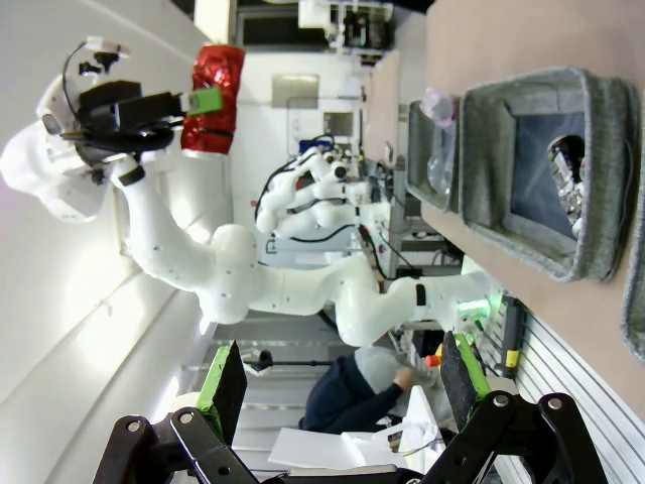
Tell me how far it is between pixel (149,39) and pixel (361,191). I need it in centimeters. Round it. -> 232
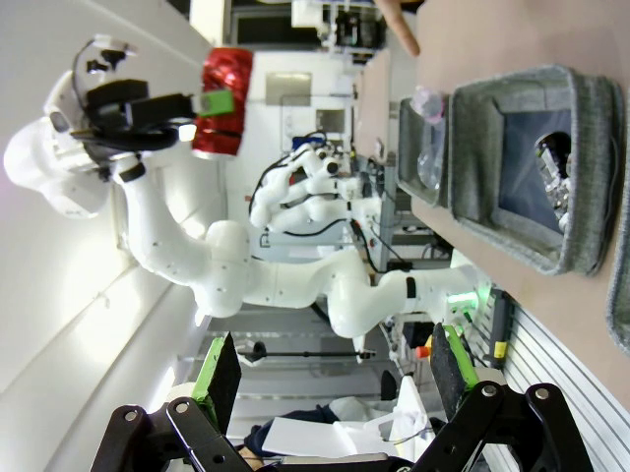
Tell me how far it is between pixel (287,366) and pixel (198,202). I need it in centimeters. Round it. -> 229
